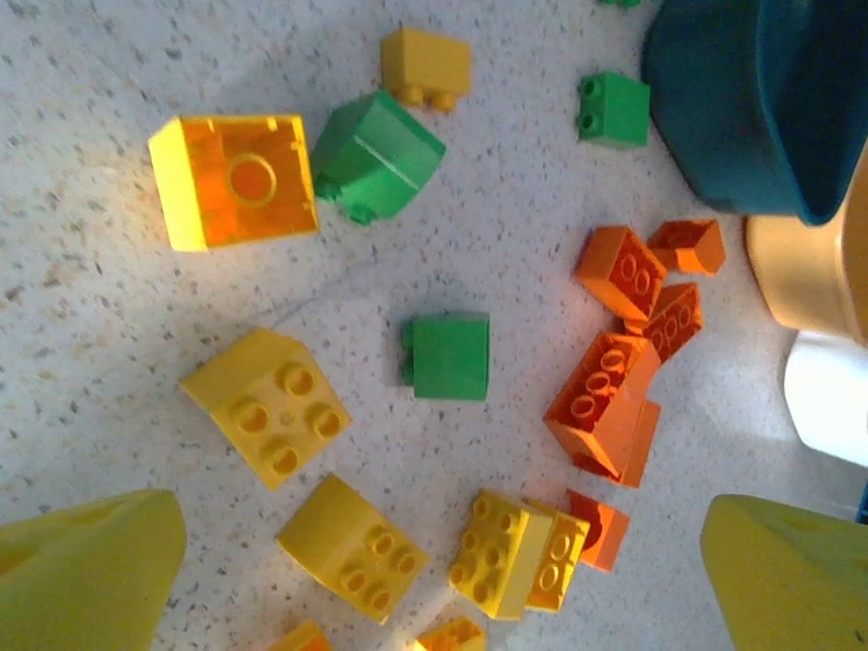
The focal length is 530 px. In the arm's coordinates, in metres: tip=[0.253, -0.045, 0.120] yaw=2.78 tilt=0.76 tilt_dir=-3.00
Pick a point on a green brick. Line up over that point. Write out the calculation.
Green brick: at (375, 156)
Going straight down, the gripper lands at: (279, 419)
Gap right in the image: about 0.039 m
Gap up in the image: about 0.077 m
Image right, in the arm's axes = (cos(yaw), sin(yaw)) = (cos(2.78), sin(2.78)) = (-0.935, 0.354)
Image up, in the arm's axes = (-sin(yaw), cos(yaw)) = (-0.354, -0.935)
Move = gap right * image right + gap up * image up = 0.039 * (-0.935, 0.354) + 0.077 * (-0.354, -0.935) = (-0.064, -0.058) m
New position = tip + move = (0.253, -0.045) + (-0.064, -0.058) = (0.189, -0.103) m
Length of the move = sqrt((-0.064)^2 + (-0.058)^2) = 0.086 m
Lined up to begin with (within 0.02 m)? 0.086 >= 0.02, so no
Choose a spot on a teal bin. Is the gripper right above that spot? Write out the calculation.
Teal bin: at (757, 82)
Going straight down, the gripper lands at: (279, 419)
Gap right in the image: about 0.221 m
Gap up in the image: about 0.124 m
Image right, in the arm's axes = (cos(yaw), sin(yaw)) = (cos(2.78), sin(2.78)) = (-0.935, 0.354)
Image up, in the arm's axes = (-sin(yaw), cos(yaw)) = (-0.354, -0.935)
Move = gap right * image right + gap up * image up = 0.221 * (-0.935, 0.354) + 0.124 * (-0.354, -0.935) = (-0.251, -0.038) m
New position = tip + move = (0.253, -0.045) + (-0.251, -0.038) = (0.002, -0.083) m
Length of the move = sqrt((-0.251)^2 + (-0.038)^2) = 0.254 m
Lined up (within 0.02 m)? 0.254 >= 0.02, so no
